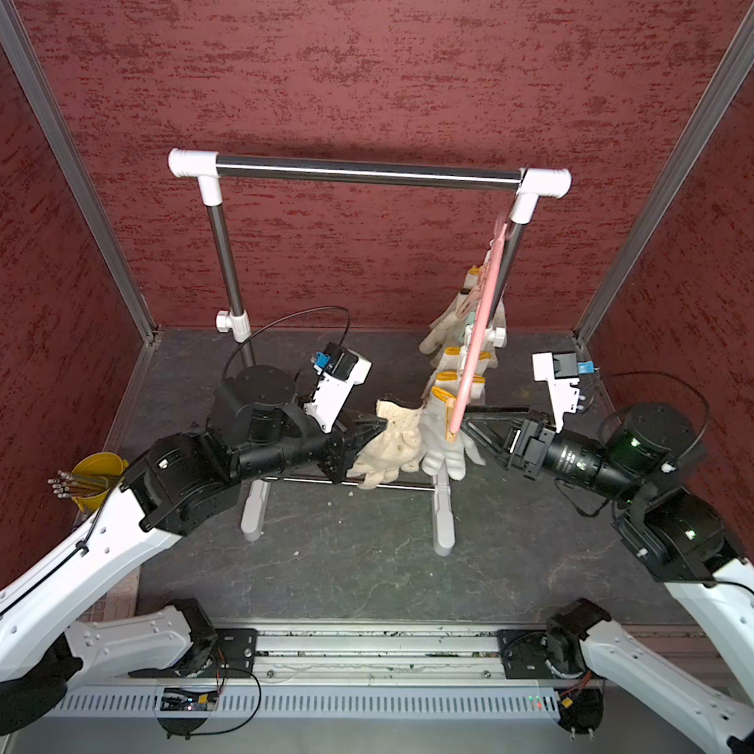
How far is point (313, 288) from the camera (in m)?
1.150
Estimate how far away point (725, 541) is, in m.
0.440
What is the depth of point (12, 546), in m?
0.769
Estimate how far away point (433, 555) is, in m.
0.859
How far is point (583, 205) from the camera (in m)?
0.979
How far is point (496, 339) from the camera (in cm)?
66.7
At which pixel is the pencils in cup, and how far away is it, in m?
(65, 485), 0.754 m
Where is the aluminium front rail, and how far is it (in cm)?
(354, 655), 76.6 cm
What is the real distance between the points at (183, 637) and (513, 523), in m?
0.629
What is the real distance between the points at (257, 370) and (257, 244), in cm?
69.7
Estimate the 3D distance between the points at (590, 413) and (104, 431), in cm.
113.9
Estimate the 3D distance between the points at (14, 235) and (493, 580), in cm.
103.3
